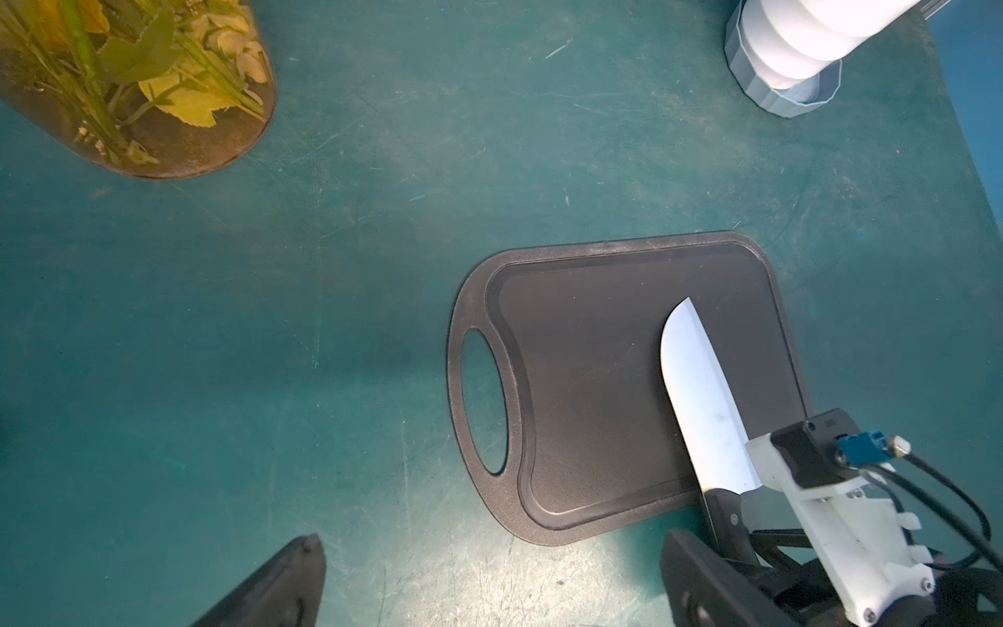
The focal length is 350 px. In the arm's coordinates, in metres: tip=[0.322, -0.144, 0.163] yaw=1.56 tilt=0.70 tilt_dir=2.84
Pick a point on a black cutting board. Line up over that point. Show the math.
Black cutting board: at (569, 310)
Going straight down, the gripper lands at: (446, 456)
Offset right in the image ≈ 0.093 m
Offset up in the image ≈ 0.098 m
Image right, in the arm's axes = (cos(yaw), sin(yaw)) = (cos(1.56), sin(1.56)) = (0.011, 1.000)
Image up, in the arm's axes = (-sin(yaw), cos(yaw)) = (-1.000, 0.011)
Move = offset right × image right + offset up × image up = 0.093 × (0.011, 1.000) + 0.098 × (-1.000, 0.011) = (-0.097, 0.094) m
New position = tip + move = (0.322, -0.144) + (-0.097, 0.094) = (0.225, -0.050) m
Distance to move = √((-0.097)² + 0.094²) = 0.135 m
Lined up to begin with (within 0.02 m)? 0.135 ≥ 0.02, so no
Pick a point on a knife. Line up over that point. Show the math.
Knife: at (712, 427)
Going straight down, the gripper lands at: (446, 456)
Offset right in the image ≈ 0.203 m
Offset up in the image ≈ 0.014 m
Image right, in the arm's axes = (cos(yaw), sin(yaw)) = (cos(1.56), sin(1.56)) = (0.011, 1.000)
Image up, in the arm's axes = (-sin(yaw), cos(yaw)) = (-1.000, 0.011)
Move = offset right × image right + offset up × image up = 0.203 × (0.011, 1.000) + 0.014 × (-1.000, 0.011) = (-0.012, 0.203) m
New position = tip + move = (0.322, -0.144) + (-0.012, 0.203) = (0.310, 0.059) m
Distance to move = √((-0.012)² + 0.203²) = 0.203 m
Lined up to begin with (within 0.02 m)? 0.203 ≥ 0.02, so no
